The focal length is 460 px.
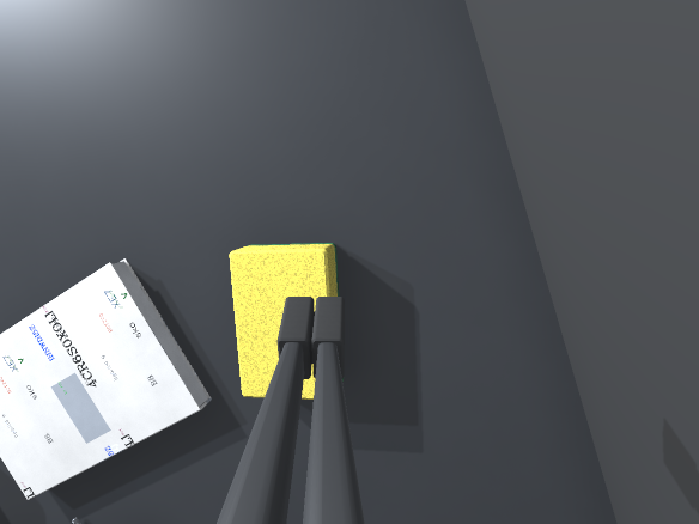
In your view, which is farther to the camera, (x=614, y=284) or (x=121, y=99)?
(x=121, y=99)

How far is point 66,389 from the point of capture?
0.40 meters

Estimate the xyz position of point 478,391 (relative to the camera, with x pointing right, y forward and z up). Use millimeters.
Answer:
(99, 360, -100)

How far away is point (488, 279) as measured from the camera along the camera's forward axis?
343 mm

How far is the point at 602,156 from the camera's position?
157 mm

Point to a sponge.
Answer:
(265, 302)

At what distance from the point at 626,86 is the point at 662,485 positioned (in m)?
0.18

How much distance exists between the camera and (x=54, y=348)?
397mm

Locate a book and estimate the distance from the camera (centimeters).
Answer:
(80, 381), 39.8 centimeters

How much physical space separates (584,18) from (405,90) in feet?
0.66

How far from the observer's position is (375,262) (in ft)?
1.17

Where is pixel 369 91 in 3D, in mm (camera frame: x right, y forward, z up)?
(14, 335, 124)

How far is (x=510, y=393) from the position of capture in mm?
355

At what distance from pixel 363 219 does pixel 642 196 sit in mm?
229

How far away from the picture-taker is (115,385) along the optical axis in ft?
1.29

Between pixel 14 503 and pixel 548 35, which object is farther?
pixel 14 503

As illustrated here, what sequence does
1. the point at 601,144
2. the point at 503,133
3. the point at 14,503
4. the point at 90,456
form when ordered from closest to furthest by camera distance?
the point at 601,144 → the point at 503,133 → the point at 90,456 → the point at 14,503

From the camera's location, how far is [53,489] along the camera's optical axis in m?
0.45

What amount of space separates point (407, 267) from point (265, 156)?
139 millimetres
